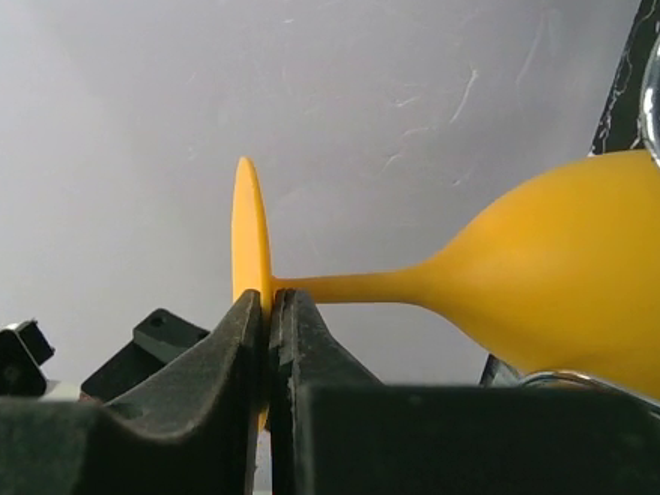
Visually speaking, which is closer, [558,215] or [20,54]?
[558,215]

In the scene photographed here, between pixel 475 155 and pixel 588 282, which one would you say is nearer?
pixel 588 282

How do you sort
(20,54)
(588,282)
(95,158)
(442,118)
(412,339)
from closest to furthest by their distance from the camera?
(588,282) < (20,54) < (95,158) < (442,118) < (412,339)

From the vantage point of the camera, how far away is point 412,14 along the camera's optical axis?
58.3 cm

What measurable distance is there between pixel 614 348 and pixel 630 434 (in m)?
0.138

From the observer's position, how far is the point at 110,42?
53.4cm

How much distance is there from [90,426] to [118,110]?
1.893ft

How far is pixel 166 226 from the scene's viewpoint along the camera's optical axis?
615 mm

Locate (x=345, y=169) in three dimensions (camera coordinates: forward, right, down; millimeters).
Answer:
(630, 15, -83)

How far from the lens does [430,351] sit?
75.1 cm

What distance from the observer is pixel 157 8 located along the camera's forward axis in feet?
1.743

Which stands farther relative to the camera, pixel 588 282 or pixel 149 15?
pixel 149 15

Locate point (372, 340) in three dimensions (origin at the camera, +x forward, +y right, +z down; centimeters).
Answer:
(72.5, 5.0, 11.3)

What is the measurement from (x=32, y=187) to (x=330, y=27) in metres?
0.333

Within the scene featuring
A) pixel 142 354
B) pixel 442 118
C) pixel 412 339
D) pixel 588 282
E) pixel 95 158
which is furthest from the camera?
pixel 412 339

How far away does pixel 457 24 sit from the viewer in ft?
1.958

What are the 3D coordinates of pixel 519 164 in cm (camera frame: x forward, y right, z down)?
(67.4, 21.3, -9.3)

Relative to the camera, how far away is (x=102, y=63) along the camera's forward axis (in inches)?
21.27

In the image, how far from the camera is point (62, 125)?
55.4 cm

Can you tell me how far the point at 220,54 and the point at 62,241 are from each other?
0.251 meters

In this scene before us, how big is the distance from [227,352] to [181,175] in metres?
0.525

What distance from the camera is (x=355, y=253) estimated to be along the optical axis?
67.2 centimetres

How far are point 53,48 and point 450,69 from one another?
15.30 inches
